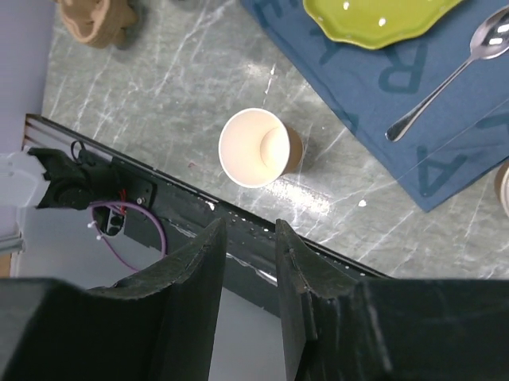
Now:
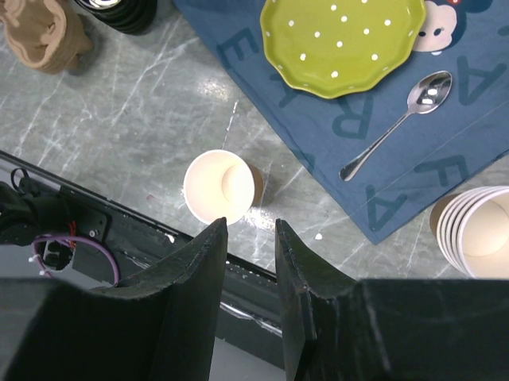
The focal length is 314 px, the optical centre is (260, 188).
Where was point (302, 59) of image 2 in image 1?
[345, 8]
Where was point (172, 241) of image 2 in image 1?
[212, 209]
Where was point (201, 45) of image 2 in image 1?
[239, 6]
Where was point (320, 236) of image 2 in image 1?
[363, 203]
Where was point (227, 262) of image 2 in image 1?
[266, 230]
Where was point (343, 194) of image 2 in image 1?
[391, 156]
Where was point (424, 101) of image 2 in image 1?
[492, 41]
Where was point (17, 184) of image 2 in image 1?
[76, 156]
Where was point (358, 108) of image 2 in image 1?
[409, 58]
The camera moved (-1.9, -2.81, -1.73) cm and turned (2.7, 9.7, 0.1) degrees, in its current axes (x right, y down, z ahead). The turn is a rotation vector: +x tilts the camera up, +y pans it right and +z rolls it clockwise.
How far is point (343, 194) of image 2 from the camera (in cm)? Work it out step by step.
Same point in image 1: (391, 156)
Lens distortion: small
Corrected for the turn = (391, 156) rotated by (-2.7, -9.7, -0.1) degrees = (332, 172)
Parallax in y = 172 - 194 = -22 px
Pixels from centre = 172 - 188 = -16 px
Depth = (focal length * move down - pixels from centre * move ahead) / parallax = (314 * (-2.81) - (-16) * (-1.73)) / (-22) = (-882.34 - 27.68) / (-22) = -910.02 / (-22) = 41.4 cm
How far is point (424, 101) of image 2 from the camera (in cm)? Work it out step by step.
Same point in image 1: (492, 41)
Lens distortion: small
Corrected for the turn = (492, 41) rotated by (-2.7, -9.7, -0.1) degrees = (415, 72)
Parallax in y = 72 - 101 = -29 px
Pixels from centre = 72 - 188 = -116 px
Depth = (focal length * move down - pixels from centre * move ahead) / parallax = (314 * (-2.81) - (-116) * (-1.73)) / (-29) = (-882.34 - 200.68) / (-29) = -1083.02 / (-29) = 37.3 cm
